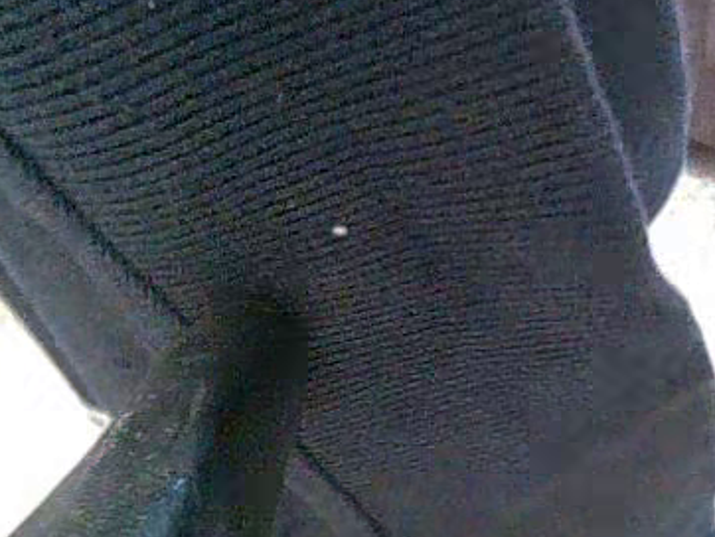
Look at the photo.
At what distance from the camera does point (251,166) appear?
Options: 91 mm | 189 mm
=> 91 mm
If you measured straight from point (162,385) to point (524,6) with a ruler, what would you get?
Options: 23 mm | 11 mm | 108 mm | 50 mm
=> 50 mm
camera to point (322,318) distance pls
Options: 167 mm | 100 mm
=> 100 mm
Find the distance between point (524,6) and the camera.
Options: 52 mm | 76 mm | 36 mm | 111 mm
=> 76 mm
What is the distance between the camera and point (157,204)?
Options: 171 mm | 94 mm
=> 94 mm
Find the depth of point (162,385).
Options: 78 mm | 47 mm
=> 78 mm
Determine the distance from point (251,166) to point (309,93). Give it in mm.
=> 11 mm
